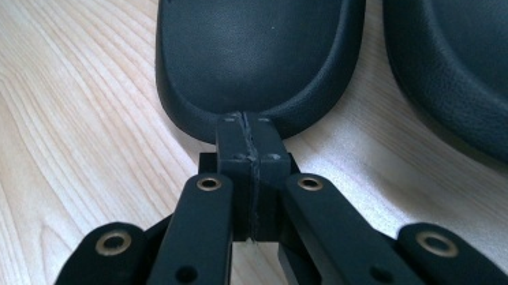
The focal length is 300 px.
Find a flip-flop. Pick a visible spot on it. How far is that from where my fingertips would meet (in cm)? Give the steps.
Where the fingertips would meet: pixel (241, 143), depth ~ 11.2 cm
Flip-flop: pixel (261, 15), depth ~ 11.6 cm
Ahead = object depth - fingertip depth = 11.6 - 11.2 = 0.4 cm
Right of the fingertips ~ 0.8 cm
Down from the fingertips ~ -5.0 cm
Straight-line distance = sqrt(ahead**2 + right**2 + down**2) = sqrt(0.4**2 + 0.8**2 + (-5.0)**2) = 5.1 cm
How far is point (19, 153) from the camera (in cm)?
15.7
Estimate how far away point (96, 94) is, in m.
0.163
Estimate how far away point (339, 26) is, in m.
0.096
